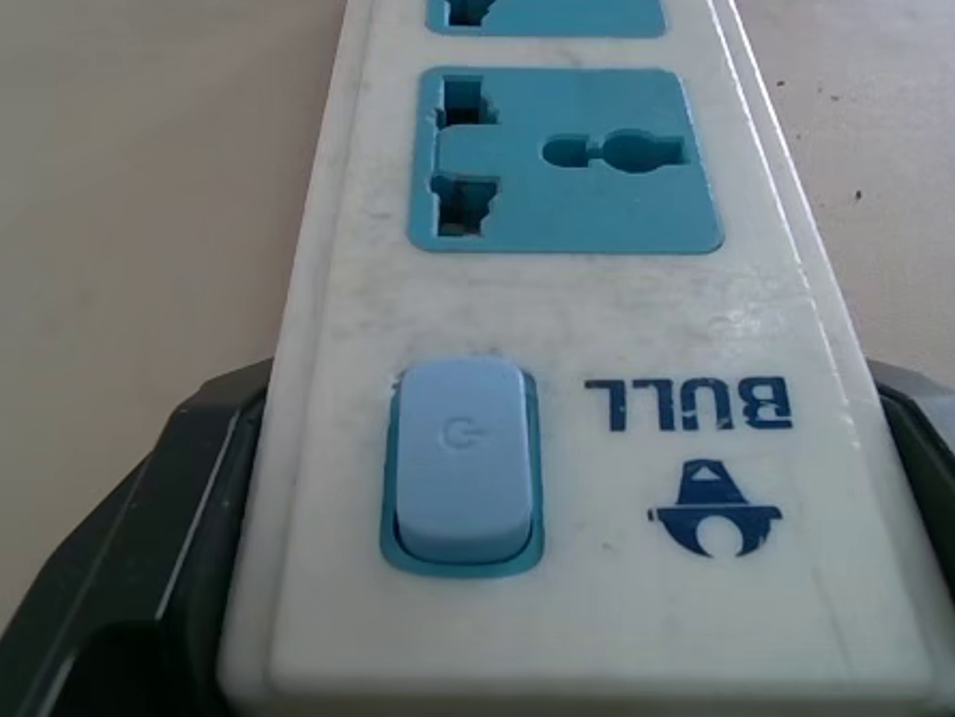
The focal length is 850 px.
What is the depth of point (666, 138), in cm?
9.8
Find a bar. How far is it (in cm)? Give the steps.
Position in the image: (563, 230)
Opposite edges: (270, 422), (809, 227)
Size in the image = √((809 - 270)² + (422 - 227)²) = 573 px
Actual size ≈ 5.8 cm
Distance = focal length · actual size / size in the image = 850 · 5.8 / 573 = 8.6 cm
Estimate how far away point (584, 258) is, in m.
0.09
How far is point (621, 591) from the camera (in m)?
0.06
